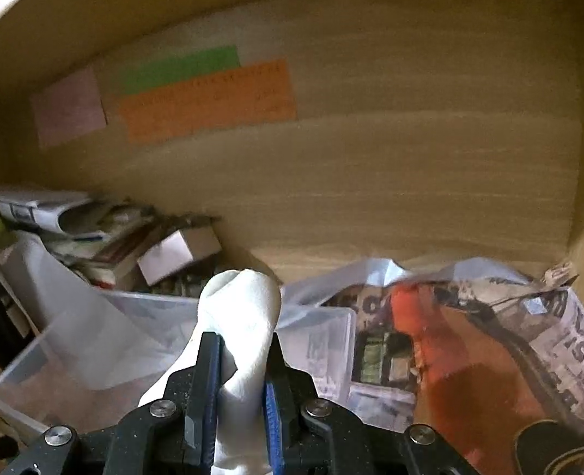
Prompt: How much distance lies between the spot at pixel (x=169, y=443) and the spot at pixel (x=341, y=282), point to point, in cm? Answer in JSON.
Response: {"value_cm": 30.9}

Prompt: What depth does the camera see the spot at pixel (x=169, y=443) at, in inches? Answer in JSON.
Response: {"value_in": 2.5}

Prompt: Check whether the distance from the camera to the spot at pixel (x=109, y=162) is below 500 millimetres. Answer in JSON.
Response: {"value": true}

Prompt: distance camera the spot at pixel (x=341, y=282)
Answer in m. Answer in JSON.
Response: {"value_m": 0.361}

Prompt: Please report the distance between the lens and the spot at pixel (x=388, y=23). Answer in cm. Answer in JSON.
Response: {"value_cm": 25.1}

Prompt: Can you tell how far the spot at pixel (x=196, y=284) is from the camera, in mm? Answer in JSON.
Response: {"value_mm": 345}

